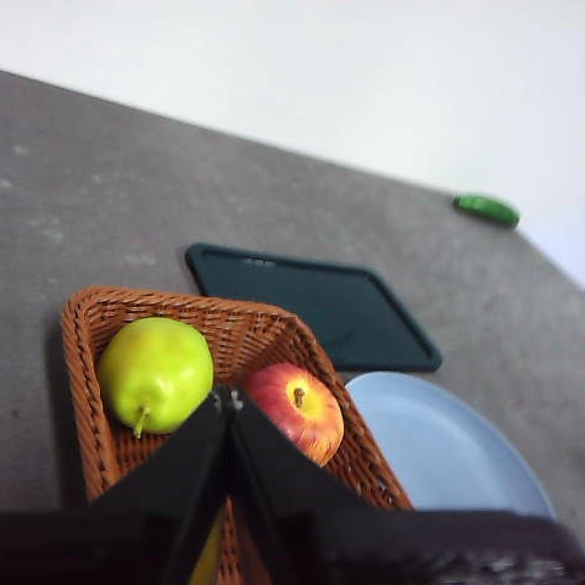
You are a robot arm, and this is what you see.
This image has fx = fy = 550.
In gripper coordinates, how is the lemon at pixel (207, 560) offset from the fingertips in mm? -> 3 mm left, 8 mm down and 38 mm back
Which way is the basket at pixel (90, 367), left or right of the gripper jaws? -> left
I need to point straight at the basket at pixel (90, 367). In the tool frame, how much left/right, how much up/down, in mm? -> 77 mm left and 78 mm down
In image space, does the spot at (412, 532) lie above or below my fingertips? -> below
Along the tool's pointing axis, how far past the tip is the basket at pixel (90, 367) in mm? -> 164 mm
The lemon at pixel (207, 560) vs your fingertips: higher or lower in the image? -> lower
